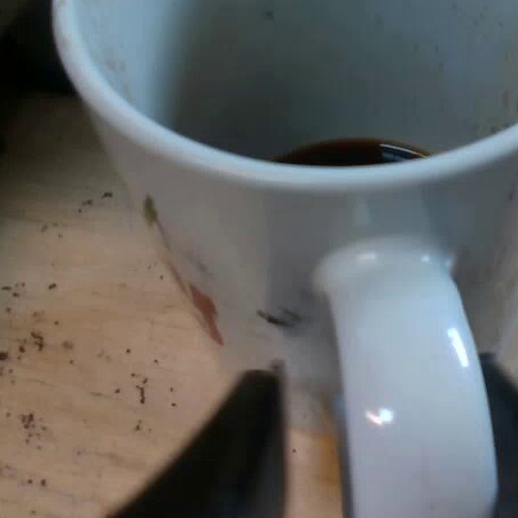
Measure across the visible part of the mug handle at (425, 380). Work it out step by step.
Physical size ≈ 1.7 cm
Edge pixels: (342, 391), (481, 373)
Apparent size = sqrt((481 - 342)^2 + (391 - 373)^2) = 140 px
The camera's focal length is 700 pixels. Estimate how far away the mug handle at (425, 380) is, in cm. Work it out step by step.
Distance = focal length * physical size / apparent size = 700 * 1.7 / 140 = 8.5 cm
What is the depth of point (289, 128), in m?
0.172
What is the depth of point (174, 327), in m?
0.179
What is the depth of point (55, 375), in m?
0.172
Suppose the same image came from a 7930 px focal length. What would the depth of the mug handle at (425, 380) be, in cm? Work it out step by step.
Distance = focal length * physical size / apparent size = 7930 * 1.7 / 140 = 96.3 cm
